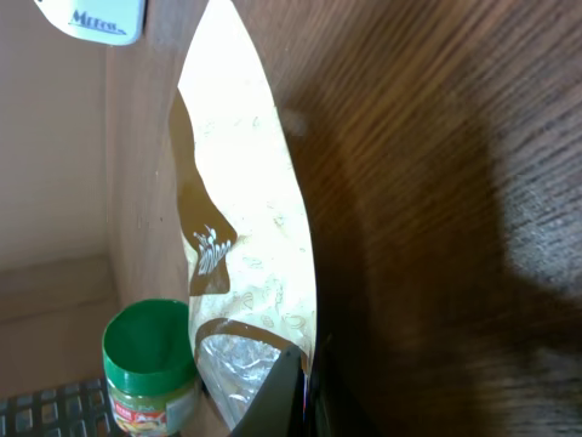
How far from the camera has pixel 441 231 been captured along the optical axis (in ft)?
0.302

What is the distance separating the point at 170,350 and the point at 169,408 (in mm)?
41

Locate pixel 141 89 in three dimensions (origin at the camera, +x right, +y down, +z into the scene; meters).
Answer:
(-0.131, -0.114, 0.350)

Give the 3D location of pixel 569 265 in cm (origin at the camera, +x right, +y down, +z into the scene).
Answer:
(5.0, 0.8, 6.8)

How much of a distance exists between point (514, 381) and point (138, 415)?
0.256 meters

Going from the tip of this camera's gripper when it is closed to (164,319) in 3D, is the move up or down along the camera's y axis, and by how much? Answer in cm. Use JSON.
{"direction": "down", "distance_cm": 3.6}

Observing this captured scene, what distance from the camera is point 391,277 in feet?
0.362

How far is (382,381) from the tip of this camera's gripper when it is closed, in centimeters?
3.9

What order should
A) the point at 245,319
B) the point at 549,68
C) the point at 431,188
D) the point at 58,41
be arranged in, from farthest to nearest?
the point at 58,41
the point at 245,319
the point at 431,188
the point at 549,68

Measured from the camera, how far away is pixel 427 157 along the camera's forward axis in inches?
3.65

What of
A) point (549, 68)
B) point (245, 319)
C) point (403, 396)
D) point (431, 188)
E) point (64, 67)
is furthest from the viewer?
point (64, 67)

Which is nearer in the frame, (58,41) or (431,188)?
(431,188)

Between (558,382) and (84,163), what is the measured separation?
72.2 cm

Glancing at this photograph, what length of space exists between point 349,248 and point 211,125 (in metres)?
0.076

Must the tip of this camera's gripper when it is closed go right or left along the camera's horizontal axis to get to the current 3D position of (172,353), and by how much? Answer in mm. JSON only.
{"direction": "left", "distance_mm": 81}

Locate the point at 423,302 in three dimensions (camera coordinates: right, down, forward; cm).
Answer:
(3.5, 2.2, 10.1)

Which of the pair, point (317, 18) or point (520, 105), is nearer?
point (520, 105)

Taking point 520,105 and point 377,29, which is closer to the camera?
point 520,105

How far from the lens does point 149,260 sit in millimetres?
445

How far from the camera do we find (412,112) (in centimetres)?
9.4

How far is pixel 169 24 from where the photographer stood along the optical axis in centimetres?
25.1

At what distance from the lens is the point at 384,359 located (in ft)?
0.388

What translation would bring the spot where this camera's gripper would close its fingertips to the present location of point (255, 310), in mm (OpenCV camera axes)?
(-16, -3, 42)

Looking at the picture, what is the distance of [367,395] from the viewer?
0.422 ft

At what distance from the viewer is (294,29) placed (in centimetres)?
13.2

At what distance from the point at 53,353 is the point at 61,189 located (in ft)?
1.229

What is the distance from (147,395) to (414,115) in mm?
244
